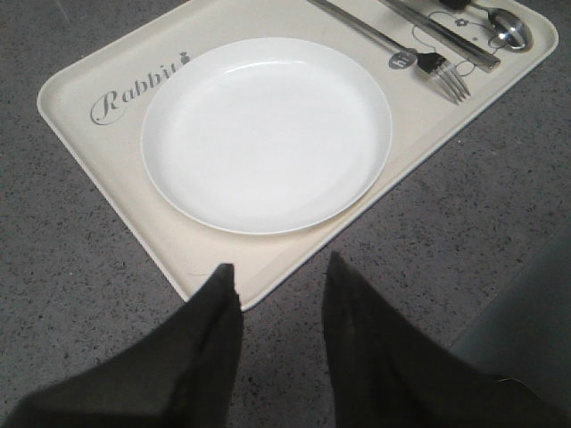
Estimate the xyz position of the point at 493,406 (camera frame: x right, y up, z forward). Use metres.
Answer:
(0.029, -0.030, 0.062)

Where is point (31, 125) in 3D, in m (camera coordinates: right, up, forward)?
(-0.209, 0.057, 0.362)

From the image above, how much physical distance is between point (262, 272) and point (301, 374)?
0.066 m

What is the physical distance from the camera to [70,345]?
26.8 centimetres

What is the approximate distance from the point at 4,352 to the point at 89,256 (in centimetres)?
7.3

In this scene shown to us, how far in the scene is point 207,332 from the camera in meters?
0.083

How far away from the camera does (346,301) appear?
10.4 cm

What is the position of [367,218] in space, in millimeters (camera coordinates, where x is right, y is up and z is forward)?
(56, -17, 301)

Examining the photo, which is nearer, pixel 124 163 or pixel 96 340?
pixel 96 340

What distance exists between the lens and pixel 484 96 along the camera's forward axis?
35.1 cm

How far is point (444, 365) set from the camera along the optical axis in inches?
2.89

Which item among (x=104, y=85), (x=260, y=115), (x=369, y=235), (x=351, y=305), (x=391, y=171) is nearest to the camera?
(x=351, y=305)

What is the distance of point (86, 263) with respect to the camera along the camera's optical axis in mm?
295

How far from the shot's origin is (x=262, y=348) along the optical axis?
0.260 m

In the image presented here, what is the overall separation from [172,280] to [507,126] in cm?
27.0

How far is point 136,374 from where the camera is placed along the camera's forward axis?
67mm

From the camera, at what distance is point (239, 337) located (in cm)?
11.9

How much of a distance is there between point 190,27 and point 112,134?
13.5 cm

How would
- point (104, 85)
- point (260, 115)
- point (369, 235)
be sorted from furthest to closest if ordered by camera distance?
point (104, 85), point (260, 115), point (369, 235)

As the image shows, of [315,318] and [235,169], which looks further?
[235,169]

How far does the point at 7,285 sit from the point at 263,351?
0.176 metres

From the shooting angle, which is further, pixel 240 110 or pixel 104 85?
pixel 104 85

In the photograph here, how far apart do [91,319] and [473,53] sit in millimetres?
358
